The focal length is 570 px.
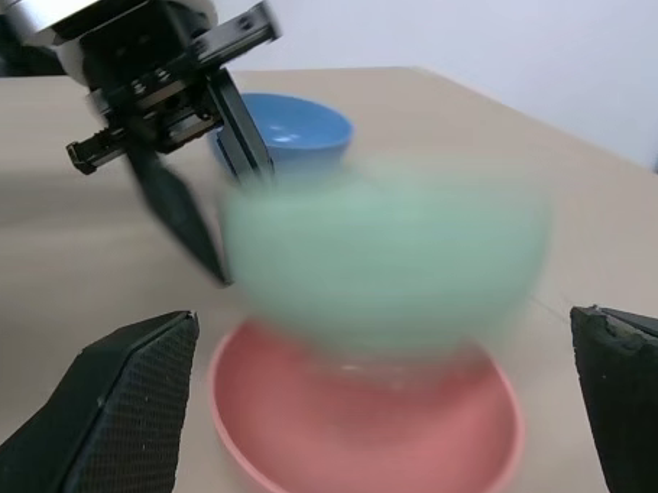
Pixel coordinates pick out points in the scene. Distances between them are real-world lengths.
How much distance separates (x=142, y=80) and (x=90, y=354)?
0.168 meters

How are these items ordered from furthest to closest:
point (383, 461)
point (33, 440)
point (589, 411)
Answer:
point (383, 461)
point (589, 411)
point (33, 440)

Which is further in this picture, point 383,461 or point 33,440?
point 383,461

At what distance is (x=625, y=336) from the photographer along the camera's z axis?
8.3 cm

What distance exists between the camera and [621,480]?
8.1 cm

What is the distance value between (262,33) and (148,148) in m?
0.066

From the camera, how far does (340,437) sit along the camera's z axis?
0.249m

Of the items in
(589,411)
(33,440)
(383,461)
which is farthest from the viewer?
(383,461)

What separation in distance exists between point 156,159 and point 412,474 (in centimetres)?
17.1

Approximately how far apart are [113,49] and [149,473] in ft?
0.578

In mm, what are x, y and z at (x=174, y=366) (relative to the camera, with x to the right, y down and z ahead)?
(-24, 19, 89)

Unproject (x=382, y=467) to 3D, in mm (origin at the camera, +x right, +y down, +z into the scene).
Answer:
(23, 95, 241)

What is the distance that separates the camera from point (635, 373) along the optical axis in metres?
0.078

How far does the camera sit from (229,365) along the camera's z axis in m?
0.235

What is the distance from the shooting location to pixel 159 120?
242 mm

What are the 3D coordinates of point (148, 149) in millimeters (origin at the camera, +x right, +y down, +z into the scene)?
(-75, -40, 238)

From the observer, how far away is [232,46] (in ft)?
0.740

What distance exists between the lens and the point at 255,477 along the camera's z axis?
0.198m

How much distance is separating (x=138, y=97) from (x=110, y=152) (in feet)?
0.110

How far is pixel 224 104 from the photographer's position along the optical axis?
0.239 metres

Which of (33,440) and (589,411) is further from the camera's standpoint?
(589,411)
